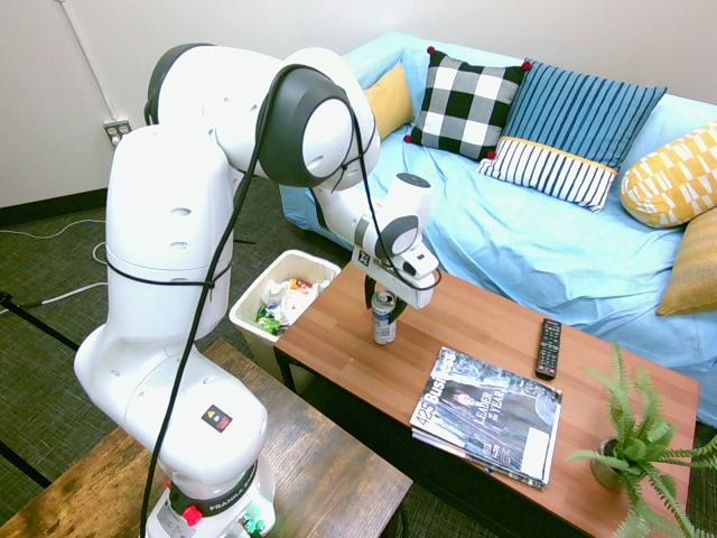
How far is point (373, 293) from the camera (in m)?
1.01
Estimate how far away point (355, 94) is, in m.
0.48
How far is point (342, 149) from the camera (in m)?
0.39
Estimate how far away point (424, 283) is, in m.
0.87
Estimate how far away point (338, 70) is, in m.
0.47
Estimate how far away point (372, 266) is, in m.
0.95
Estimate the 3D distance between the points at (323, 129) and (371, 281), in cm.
63.8
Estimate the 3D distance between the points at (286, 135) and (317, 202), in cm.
41.7
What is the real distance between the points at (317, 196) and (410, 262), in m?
0.23
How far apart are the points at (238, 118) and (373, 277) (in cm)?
62.8
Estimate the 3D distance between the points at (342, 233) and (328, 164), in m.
0.41
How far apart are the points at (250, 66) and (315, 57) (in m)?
0.11
